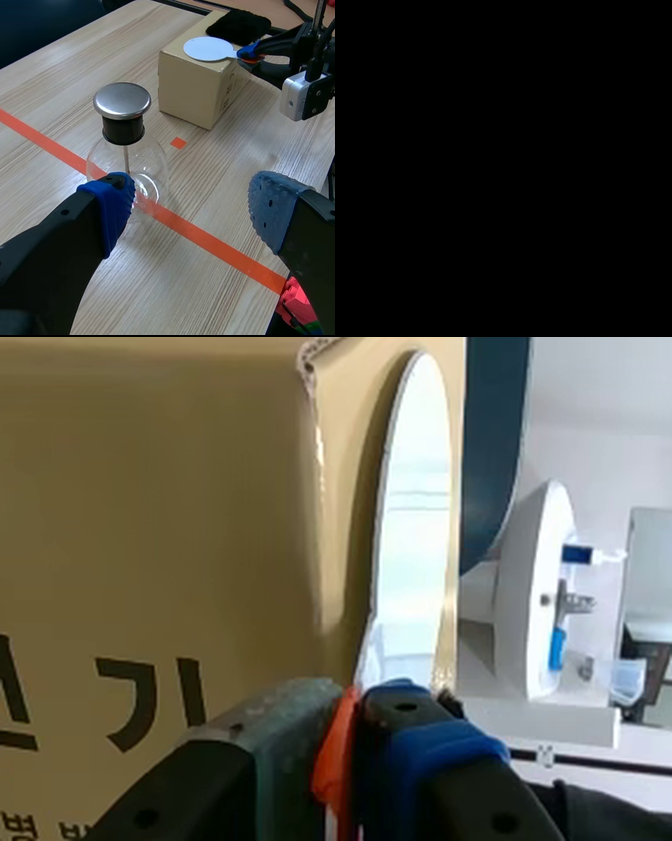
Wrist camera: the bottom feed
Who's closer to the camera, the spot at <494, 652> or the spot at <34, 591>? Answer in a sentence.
Comparing the spot at <494, 652> and the spot at <34, 591>, the smaller distance from the camera belongs to the spot at <34, 591>.
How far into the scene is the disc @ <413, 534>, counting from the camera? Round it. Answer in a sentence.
The estimated depth of the disc @ <413, 534> from the camera is 15 centimeters.
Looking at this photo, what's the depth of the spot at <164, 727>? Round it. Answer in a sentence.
Seen from the camera, the spot at <164, 727> lies at a depth of 13 centimeters.
